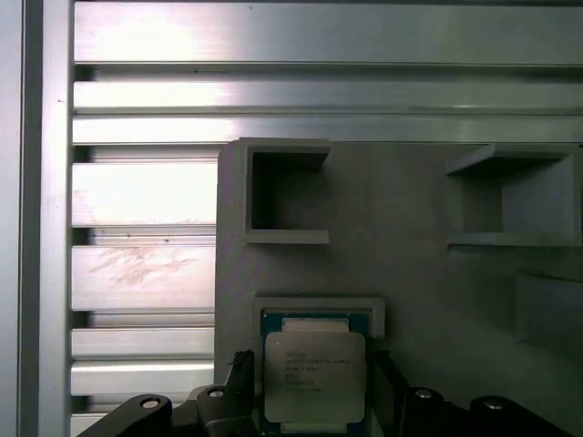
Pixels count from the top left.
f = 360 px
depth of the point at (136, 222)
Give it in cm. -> The distance from the camera to the point at (136, 222) is 17.4 centimetres.
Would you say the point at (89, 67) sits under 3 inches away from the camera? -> No.
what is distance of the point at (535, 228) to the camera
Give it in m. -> The z-distance from the camera to the point at (535, 228) is 0.149 metres.
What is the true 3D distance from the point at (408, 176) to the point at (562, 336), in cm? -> Going straight from the point at (408, 176) to the point at (562, 336) covers 9.1 centimetres.
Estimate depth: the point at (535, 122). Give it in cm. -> The estimated depth of the point at (535, 122) from the camera is 18.0 centimetres.
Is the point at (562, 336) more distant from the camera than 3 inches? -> Yes.
